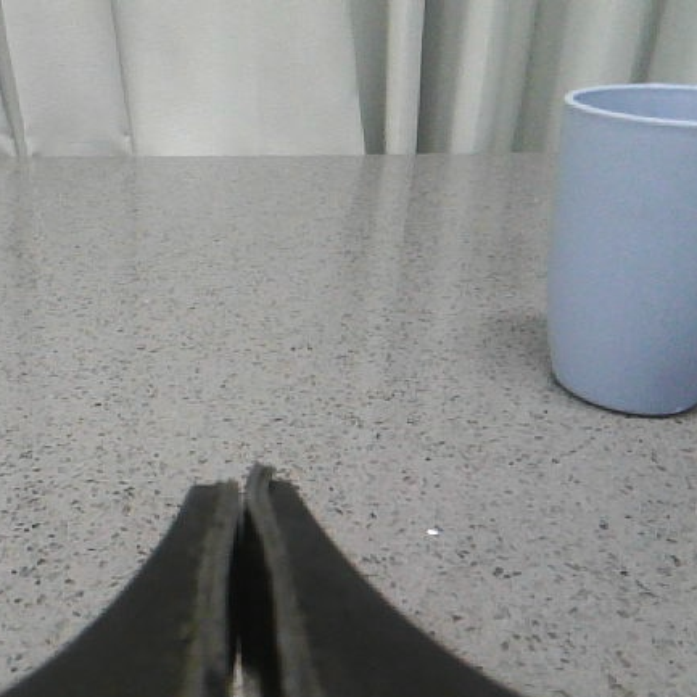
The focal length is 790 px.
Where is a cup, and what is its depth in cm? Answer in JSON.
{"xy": [651, 256], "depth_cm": 25.4}
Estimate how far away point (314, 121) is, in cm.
65.2
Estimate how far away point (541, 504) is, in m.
0.241
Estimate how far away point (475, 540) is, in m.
0.226
